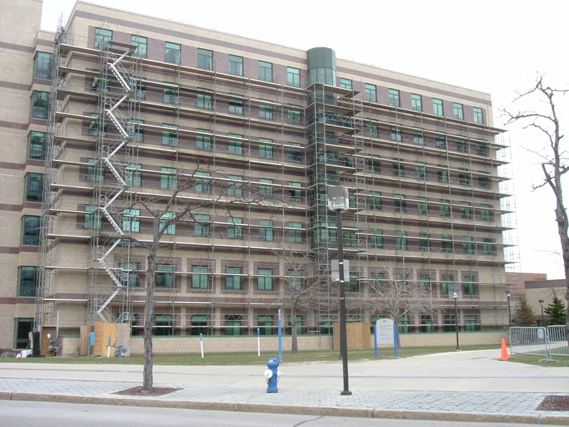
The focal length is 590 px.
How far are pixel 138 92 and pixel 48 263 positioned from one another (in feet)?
48.2

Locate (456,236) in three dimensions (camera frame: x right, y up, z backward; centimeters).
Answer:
(1708, -232, -5878)

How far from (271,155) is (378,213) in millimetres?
11248

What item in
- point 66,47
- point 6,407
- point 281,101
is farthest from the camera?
point 281,101

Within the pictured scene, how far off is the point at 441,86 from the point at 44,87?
39.0 m

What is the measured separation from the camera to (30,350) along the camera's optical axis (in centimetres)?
3828

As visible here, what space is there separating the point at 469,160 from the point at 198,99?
97.0 feet

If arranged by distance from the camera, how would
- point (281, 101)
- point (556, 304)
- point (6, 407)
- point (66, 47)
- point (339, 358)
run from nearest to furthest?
point (6, 407), point (339, 358), point (66, 47), point (281, 101), point (556, 304)

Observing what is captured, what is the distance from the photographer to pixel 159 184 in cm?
4591

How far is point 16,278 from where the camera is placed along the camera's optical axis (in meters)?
44.8

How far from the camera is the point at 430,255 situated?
55.9 meters

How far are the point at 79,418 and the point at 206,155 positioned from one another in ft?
122

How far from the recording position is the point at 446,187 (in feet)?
192

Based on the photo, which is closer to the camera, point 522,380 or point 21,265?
point 522,380

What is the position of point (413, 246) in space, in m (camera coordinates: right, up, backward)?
(12.29, -3.11, -56.28)

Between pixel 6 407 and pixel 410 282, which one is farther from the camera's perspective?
pixel 410 282

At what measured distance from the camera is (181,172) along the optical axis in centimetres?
4653

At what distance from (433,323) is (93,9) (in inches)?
1572

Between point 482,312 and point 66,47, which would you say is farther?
point 482,312

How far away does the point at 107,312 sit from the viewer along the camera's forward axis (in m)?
41.4

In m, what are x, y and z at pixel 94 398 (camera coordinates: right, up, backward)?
(-4.42, -4.31, -13.80)

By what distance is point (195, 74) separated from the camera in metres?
49.2

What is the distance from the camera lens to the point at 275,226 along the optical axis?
4897 cm
